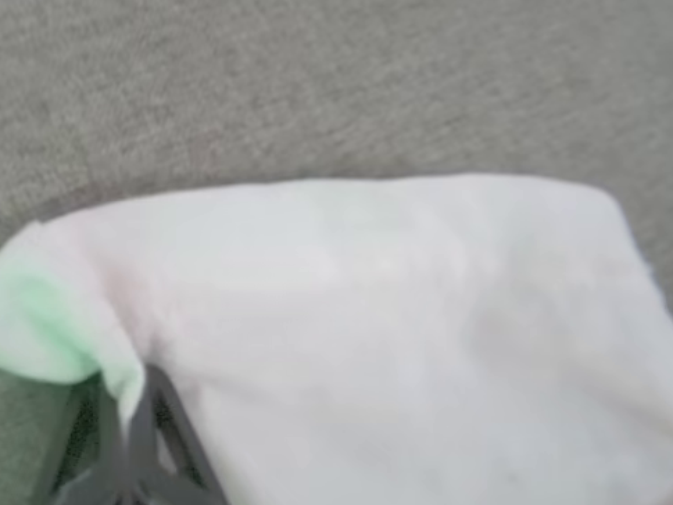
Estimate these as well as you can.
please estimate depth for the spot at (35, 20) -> 4.4 in or so.
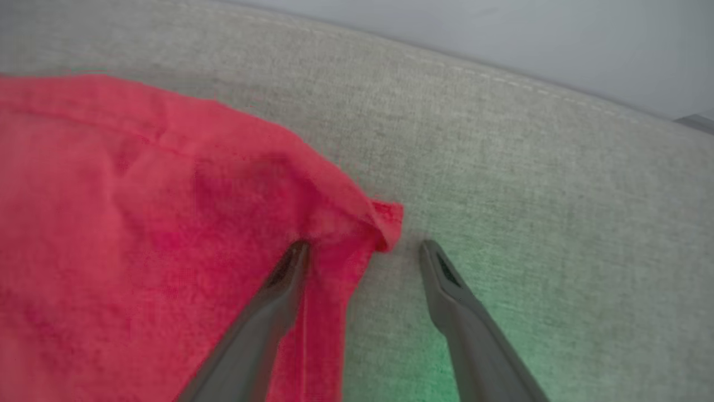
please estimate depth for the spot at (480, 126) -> 4.9 in or so.
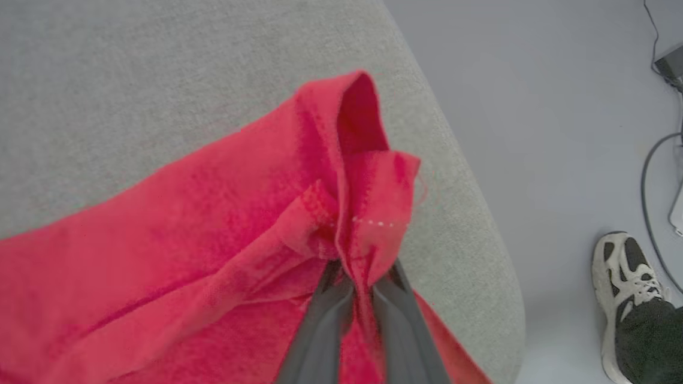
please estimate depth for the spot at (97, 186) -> 7.4 in or so.
